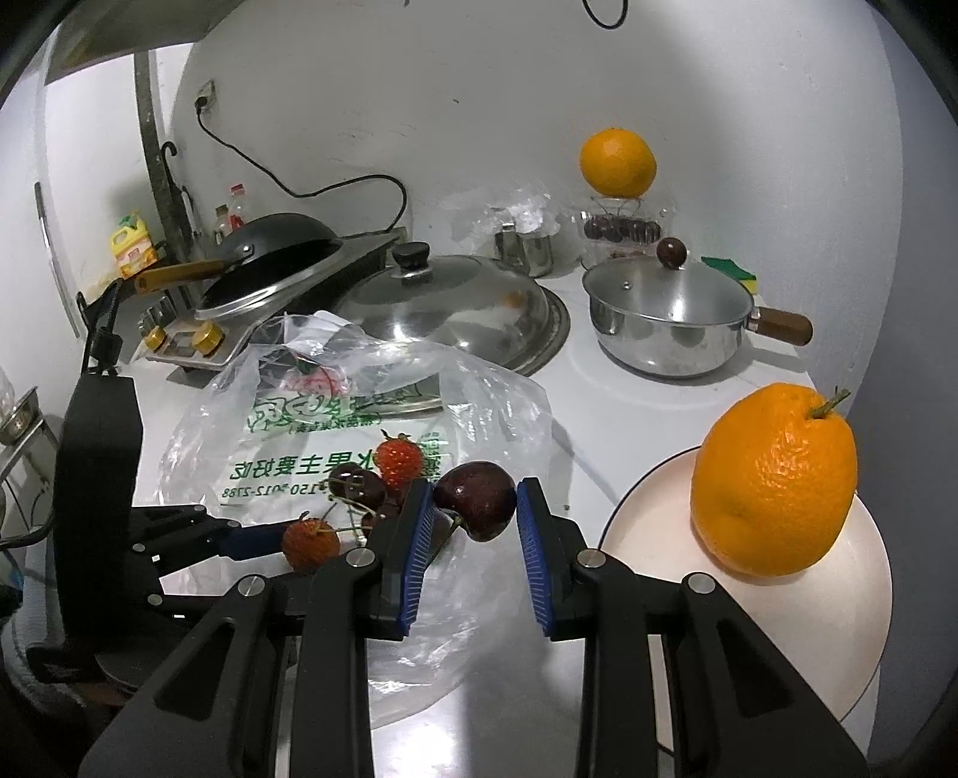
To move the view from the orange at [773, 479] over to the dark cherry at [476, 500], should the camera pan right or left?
left
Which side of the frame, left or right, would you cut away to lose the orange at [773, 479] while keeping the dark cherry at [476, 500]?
right
